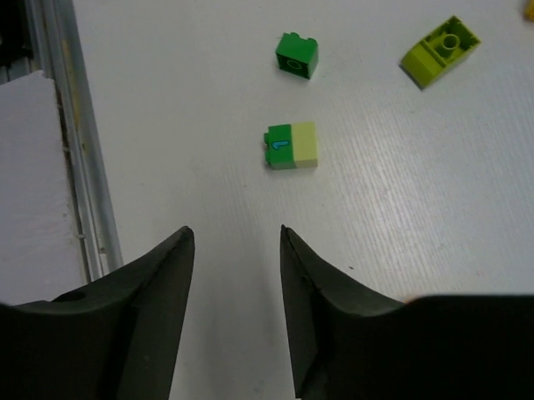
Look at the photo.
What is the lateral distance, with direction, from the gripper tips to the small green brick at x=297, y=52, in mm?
44 mm right, approximately.
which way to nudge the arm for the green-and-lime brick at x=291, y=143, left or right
Confirmed: right.
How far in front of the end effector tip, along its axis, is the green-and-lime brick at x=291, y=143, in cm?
Still 13.0 cm.
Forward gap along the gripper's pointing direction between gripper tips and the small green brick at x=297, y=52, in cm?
Looks like 19.6 cm.
